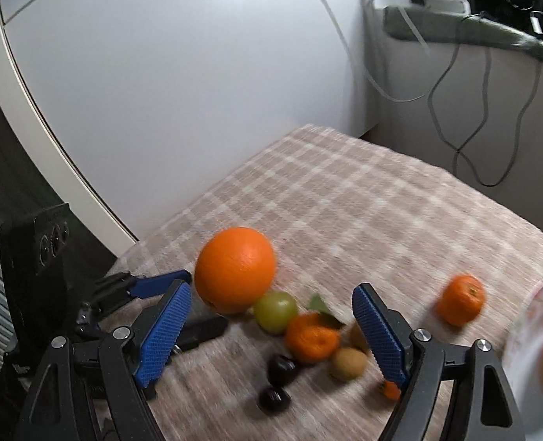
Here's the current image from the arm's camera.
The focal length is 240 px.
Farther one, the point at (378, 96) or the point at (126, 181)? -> the point at (378, 96)
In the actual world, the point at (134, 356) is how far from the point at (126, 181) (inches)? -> 11.3 in
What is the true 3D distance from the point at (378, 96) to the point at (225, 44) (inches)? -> 16.6 in
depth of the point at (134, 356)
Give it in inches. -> 2.4 in
